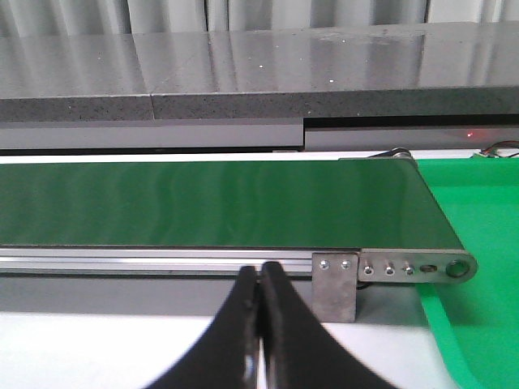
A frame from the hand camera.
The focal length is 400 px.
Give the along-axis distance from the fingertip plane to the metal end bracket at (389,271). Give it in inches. 5.9 in
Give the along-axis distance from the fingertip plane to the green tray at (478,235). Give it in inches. 10.5 in
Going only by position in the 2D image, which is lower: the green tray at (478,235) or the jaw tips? the jaw tips
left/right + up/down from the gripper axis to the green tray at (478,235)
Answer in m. right 0.218 m, down 0.119 m
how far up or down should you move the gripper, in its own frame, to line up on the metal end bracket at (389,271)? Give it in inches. down 3.5 in
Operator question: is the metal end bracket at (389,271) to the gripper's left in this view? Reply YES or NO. NO
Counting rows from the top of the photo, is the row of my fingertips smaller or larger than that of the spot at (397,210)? larger
